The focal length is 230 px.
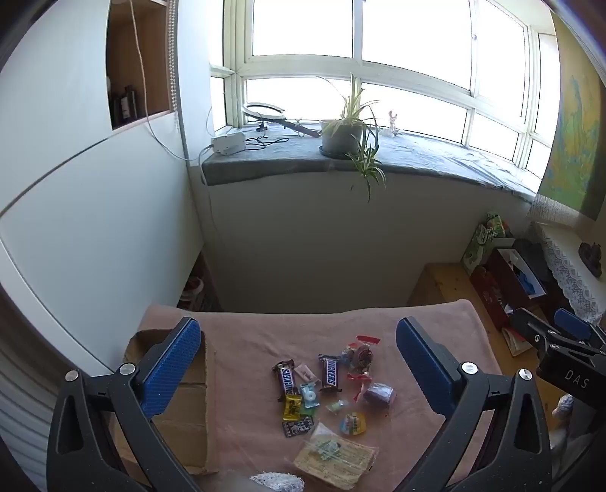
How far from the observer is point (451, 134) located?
1.253 meters

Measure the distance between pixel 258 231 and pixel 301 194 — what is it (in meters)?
0.212

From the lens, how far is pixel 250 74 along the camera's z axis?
104.2cm

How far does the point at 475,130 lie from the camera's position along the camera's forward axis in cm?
118.1

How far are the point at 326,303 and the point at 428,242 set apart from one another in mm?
548

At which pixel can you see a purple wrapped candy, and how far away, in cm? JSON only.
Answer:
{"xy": [379, 394], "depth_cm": 30.7}

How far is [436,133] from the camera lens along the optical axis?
126.8 centimetres

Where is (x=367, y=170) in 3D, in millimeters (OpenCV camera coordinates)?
(176, -205, 549)

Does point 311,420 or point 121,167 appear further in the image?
point 121,167

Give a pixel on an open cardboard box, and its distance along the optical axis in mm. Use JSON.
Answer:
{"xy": [182, 413], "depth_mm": 291}

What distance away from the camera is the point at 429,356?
76 millimetres

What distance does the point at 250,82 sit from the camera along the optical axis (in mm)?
1115

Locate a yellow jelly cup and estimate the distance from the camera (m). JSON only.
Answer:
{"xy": [353, 424], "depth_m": 0.284}

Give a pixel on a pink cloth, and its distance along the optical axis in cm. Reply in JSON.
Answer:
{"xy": [258, 337], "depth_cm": 43.1}

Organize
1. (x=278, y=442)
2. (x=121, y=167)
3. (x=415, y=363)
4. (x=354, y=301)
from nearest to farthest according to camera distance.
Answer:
(x=415, y=363) → (x=278, y=442) → (x=121, y=167) → (x=354, y=301)

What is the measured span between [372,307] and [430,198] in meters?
0.623

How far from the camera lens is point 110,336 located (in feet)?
1.079

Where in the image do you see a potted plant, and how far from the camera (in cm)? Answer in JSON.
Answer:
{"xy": [343, 136], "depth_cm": 60.3}

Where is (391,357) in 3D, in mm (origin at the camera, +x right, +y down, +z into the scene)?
(179, 205, 388)

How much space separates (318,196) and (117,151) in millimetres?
601

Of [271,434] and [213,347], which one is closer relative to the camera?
[271,434]

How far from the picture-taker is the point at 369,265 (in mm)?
942
